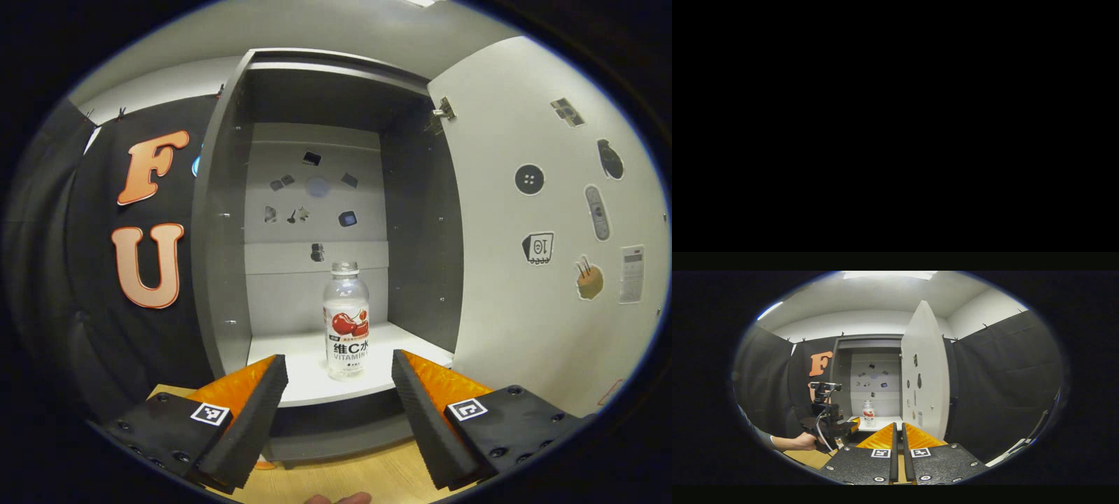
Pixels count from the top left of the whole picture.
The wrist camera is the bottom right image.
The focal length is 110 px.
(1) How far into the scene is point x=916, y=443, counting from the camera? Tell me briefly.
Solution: Point x=916, y=443 sits about 0.083 m away.
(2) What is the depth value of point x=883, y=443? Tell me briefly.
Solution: It's roughly 0.086 m from the lens.
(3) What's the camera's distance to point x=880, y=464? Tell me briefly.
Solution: 0.051 m, roughly.
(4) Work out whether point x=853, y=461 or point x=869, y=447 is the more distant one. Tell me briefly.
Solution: It's point x=869, y=447.
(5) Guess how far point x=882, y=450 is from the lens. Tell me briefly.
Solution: 0.066 m or so.
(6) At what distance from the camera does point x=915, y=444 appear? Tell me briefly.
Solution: The depth is 0.082 m.
